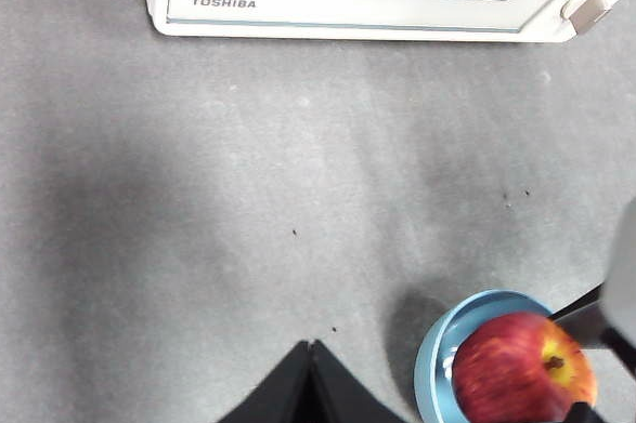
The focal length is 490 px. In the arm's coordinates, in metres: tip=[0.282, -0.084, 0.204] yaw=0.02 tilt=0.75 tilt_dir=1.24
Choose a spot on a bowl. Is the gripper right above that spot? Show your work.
Bowl: pixel (436, 370)
Where the gripper would land: (216, 407)
Error right in the picture ≈ 0.140 m
Error up in the picture ≈ 0.023 m
Picture right, in the arm's axes = (cos(yaw), sin(yaw)) = (cos(0.02), sin(0.02)) = (1.000, 0.020)
Picture up, in the arm's axes = (-sin(yaw), cos(yaw)) = (-0.020, 1.000)
Move = error right · picture right + error up · picture up = 0.140 · (1.000, 0.020) + 0.023 · (-0.020, 1.000) = (0.140, 0.026) m
Goal = tip + move = (0.282, -0.084) + (0.140, 0.026) = (0.422, -0.058) m
Distance to move = √(0.140² + 0.026²) = 0.142 m
Lined up (within 0.02 m)? 0.142 ≥ 0.02, so no
